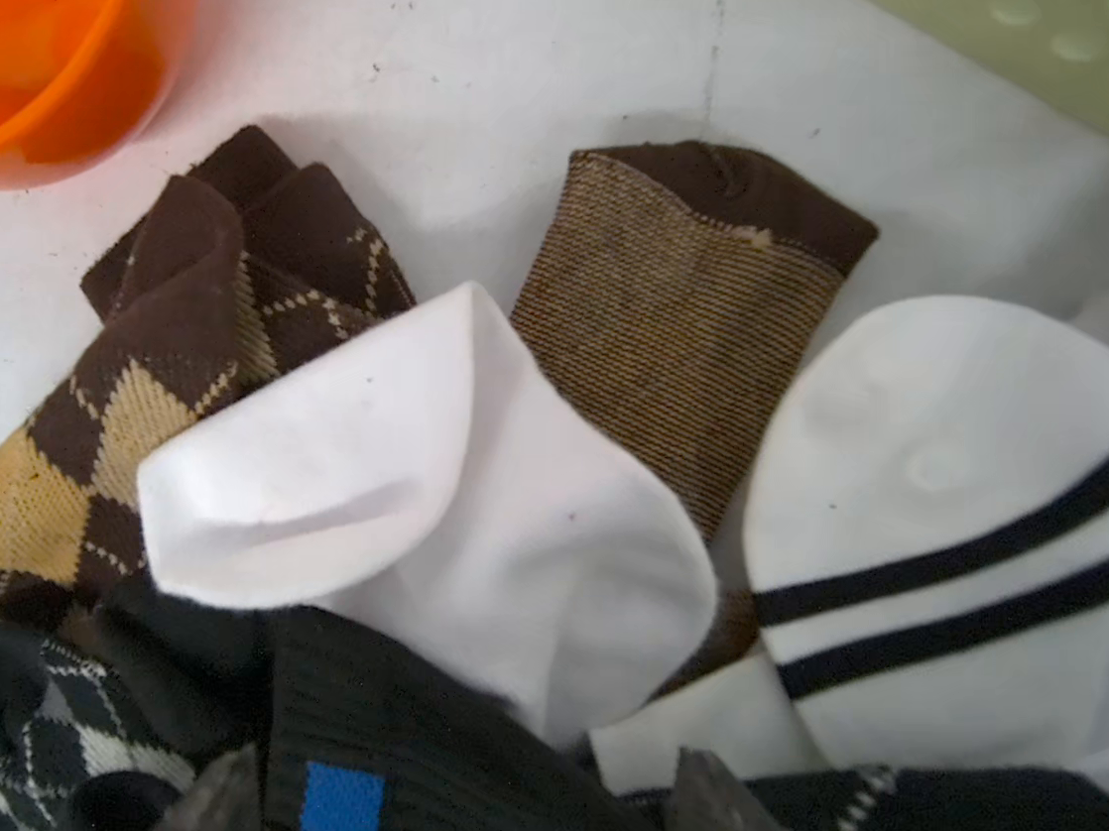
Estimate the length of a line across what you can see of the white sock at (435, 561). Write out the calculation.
Real size ≈ 9.3 cm
Edges: (270, 385), (590, 726)
Size in pixels = √((590 - 270)² + (726 - 385)²) = 468 px
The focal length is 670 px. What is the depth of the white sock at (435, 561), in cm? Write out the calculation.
Distance from the camera = focal length × real size / size in pixels = 670 × 9.3 / 468 = 13.3 cm
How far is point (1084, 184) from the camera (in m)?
0.161
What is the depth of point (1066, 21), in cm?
13.7
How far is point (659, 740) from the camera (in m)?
0.135
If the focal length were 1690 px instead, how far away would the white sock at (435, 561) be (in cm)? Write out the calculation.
Distance from the camera = focal length × real size / size in pixels = 1690 × 9.3 / 468 = 33.6 cm
